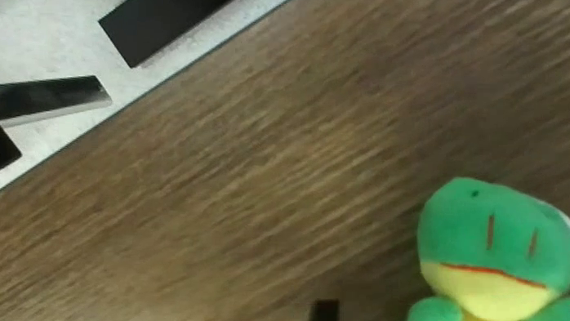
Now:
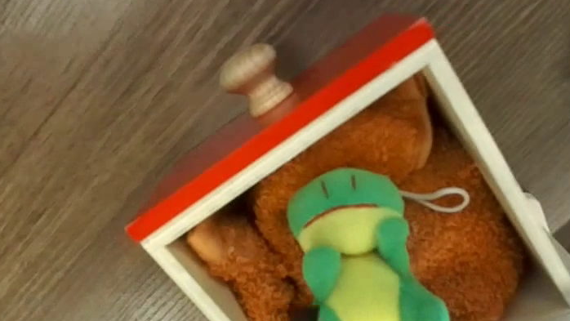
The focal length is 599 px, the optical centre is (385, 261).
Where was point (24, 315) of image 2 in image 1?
out of view
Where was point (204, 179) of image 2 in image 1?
out of view
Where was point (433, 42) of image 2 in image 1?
out of view
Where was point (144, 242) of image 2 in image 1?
out of view
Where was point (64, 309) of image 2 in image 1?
out of view
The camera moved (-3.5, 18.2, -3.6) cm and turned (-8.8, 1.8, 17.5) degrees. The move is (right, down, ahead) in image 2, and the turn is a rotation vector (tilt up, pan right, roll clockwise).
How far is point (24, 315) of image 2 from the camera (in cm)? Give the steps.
In image 1: out of view, so can't triangulate
Depth by eye ≈ 29.6 cm
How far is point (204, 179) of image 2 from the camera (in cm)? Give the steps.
In image 1: out of view, so can't triangulate
Depth by eye ≈ 18.4 cm
